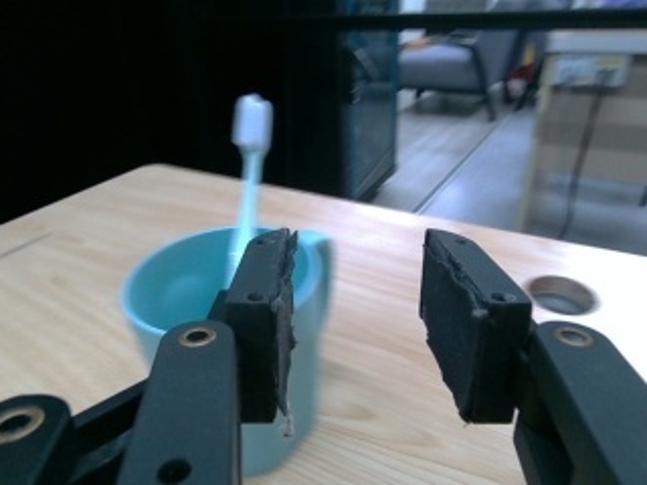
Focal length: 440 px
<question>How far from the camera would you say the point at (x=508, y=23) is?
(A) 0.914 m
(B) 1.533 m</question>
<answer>(A)</answer>
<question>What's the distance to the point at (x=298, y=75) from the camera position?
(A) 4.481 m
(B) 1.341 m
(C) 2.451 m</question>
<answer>(B)</answer>
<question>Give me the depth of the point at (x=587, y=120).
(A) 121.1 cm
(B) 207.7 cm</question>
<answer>(A)</answer>
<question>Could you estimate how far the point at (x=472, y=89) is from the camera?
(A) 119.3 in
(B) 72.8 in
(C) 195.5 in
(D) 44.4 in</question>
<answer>(A)</answer>
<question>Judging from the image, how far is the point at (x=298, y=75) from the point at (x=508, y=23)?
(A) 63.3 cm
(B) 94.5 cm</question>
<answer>(A)</answer>
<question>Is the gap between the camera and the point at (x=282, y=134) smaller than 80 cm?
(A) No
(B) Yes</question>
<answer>(A)</answer>
